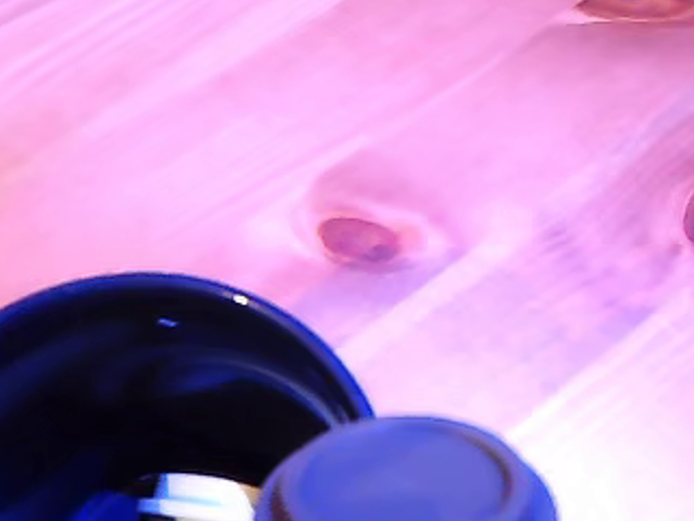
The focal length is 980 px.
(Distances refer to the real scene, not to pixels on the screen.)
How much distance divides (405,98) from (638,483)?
0.425ft

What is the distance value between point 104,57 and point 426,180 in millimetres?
102

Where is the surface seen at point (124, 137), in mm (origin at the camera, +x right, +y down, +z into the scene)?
(-63, -35, 284)

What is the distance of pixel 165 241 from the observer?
0.877 feet

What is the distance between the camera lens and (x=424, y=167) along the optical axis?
284 millimetres

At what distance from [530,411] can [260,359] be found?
0.102 metres

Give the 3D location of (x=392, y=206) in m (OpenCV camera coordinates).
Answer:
(0.013, -0.015, 0.276)

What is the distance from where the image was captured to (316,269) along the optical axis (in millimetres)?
266

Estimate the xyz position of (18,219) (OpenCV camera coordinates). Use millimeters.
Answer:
(-89, -11, 269)

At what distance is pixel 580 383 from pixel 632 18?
0.419ft

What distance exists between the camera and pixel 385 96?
0.296m

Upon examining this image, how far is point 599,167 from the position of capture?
0.287 m

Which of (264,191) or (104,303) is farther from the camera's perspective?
(264,191)

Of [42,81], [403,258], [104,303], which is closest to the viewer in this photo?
[104,303]

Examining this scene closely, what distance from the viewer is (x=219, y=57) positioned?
0.983ft

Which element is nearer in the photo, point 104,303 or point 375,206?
point 104,303

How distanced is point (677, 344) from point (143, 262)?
0.144 meters

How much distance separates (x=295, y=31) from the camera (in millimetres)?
306

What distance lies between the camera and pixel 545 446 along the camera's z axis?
24.3 cm

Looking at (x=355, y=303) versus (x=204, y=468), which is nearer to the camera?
(x=204, y=468)

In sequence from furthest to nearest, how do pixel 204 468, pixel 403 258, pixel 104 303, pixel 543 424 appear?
pixel 403 258
pixel 543 424
pixel 204 468
pixel 104 303

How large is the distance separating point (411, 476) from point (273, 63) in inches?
8.39

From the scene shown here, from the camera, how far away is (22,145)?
0.280m
